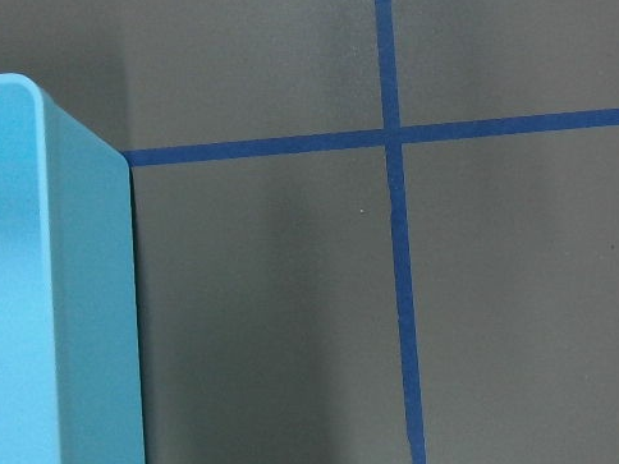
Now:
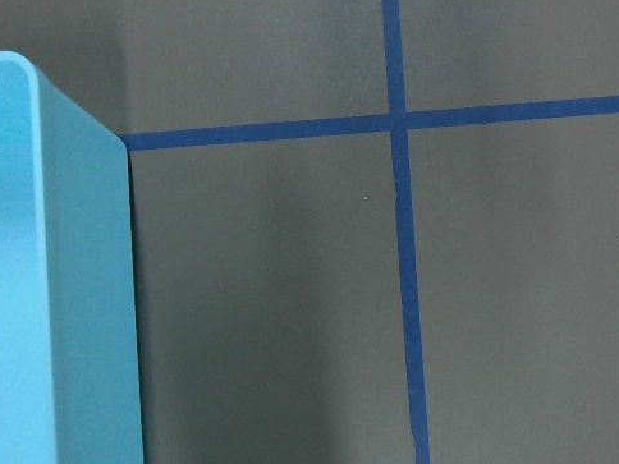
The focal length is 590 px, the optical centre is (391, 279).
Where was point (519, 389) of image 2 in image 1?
[514, 396]
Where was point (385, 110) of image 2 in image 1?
[380, 125]
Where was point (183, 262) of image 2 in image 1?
[184, 274]
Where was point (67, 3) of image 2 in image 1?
[71, 24]
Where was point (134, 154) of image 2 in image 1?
[136, 169]
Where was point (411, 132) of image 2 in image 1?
[405, 146]
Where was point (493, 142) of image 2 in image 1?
[485, 155]
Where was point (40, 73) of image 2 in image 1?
[44, 94]
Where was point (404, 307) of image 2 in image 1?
[400, 317]
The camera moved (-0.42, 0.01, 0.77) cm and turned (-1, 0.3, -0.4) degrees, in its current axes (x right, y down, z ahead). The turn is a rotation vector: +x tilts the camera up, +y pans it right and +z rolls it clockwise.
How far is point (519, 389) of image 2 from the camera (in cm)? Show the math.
Match in image 1: (514, 396)
Lens distortion: small
Corrected for the turn = (514, 396) rotated by (1, -0.3, 0.4) degrees = (510, 386)
Parallax in x = 510 - 519 = -9 px, too small to triangulate
Depth ≈ 35.4 cm
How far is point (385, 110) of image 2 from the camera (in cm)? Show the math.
Match in image 1: (380, 125)
Lens distortion: small
Corrected for the turn = (380, 125) rotated by (1, -0.3, 0.4) degrees = (378, 114)
Parallax in x = 378 - 385 = -7 px, too small to triangulate
Depth ≈ 35.9 cm
